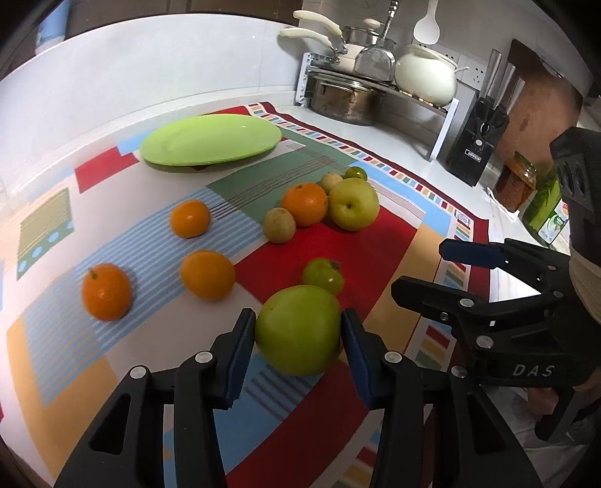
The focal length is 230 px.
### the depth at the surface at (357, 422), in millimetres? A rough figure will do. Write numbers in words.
One hundred nine millimetres

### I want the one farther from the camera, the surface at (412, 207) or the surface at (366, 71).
The surface at (366, 71)

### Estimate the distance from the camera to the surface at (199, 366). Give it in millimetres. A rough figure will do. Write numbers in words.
Sixty-eight millimetres

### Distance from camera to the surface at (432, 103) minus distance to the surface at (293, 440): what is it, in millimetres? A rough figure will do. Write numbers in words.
Two hundred seventy-two millimetres

